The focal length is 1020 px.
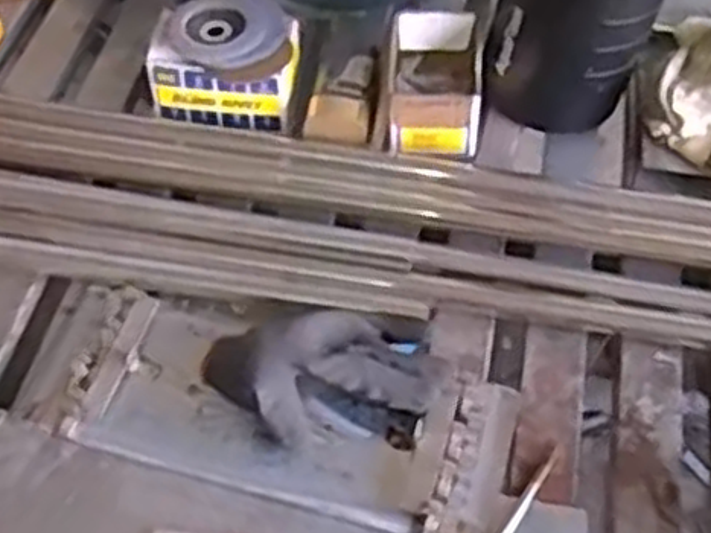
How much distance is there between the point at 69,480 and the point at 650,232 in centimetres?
51.7

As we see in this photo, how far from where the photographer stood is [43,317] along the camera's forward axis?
0.846m

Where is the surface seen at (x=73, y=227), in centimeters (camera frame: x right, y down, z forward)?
(-24.4, -3.5, 89.3)

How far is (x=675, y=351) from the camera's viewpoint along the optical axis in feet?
2.700

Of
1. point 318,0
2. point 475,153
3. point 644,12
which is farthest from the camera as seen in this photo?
point 318,0

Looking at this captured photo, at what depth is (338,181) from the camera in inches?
36.75

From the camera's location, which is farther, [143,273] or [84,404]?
[143,273]

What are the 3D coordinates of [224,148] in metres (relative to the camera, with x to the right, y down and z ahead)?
(-0.121, -0.110, 0.947)

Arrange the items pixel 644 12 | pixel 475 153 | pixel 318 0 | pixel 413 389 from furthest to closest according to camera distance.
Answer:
pixel 318 0, pixel 475 153, pixel 644 12, pixel 413 389

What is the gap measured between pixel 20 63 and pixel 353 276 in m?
0.444

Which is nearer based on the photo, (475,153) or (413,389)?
(413,389)

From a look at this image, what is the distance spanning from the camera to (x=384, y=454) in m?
0.771

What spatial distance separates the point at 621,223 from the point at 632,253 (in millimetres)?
33

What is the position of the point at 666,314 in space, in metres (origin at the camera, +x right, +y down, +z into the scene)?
(0.253, 0.038, 0.833)

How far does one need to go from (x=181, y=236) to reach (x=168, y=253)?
0.020 m

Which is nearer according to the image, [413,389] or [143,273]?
[413,389]

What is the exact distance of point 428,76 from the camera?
0.944m

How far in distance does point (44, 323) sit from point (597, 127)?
53.1 centimetres

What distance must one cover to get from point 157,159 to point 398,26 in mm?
253

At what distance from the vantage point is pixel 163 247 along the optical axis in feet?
2.894

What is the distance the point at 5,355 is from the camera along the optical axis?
82.3cm

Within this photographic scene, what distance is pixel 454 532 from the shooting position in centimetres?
73.2

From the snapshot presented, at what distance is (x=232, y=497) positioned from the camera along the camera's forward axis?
0.759 m
